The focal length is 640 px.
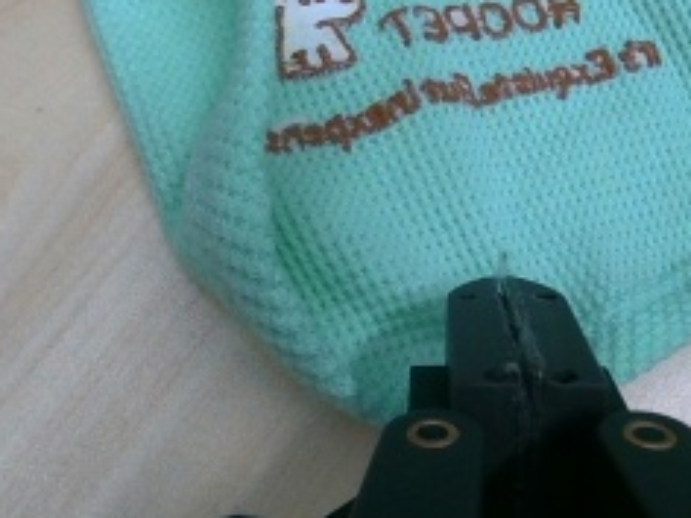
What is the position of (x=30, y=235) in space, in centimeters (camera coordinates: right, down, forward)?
(-5.4, -0.4, 12.2)

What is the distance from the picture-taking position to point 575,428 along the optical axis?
0.234ft

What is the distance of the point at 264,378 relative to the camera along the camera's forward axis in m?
0.112

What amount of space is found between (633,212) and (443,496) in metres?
0.086

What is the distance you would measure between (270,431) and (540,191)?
68mm

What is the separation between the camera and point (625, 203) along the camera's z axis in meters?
0.123

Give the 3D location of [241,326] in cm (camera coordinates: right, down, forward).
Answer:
(-1.8, 1.2, 11.4)

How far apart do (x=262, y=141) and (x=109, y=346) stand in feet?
0.148

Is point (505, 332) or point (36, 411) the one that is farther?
point (36, 411)

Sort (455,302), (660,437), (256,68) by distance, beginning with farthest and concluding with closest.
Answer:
(256,68) > (455,302) > (660,437)

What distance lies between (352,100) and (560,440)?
0.266 ft

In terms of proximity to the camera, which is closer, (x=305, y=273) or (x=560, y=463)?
(x=560, y=463)

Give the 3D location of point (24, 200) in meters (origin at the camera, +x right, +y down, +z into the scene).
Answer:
(-0.056, -0.010, 0.124)

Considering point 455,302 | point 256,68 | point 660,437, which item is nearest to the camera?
point 660,437

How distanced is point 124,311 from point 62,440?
2.3 cm

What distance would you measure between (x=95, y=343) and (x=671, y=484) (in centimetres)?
9.4

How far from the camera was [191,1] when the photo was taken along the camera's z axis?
0.139 meters

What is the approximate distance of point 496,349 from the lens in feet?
0.260

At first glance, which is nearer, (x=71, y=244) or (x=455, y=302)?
(x=455, y=302)

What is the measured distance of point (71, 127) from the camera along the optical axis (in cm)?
12.9

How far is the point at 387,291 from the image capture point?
0.107 m

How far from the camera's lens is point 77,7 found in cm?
13.8

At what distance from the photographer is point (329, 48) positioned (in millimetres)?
134
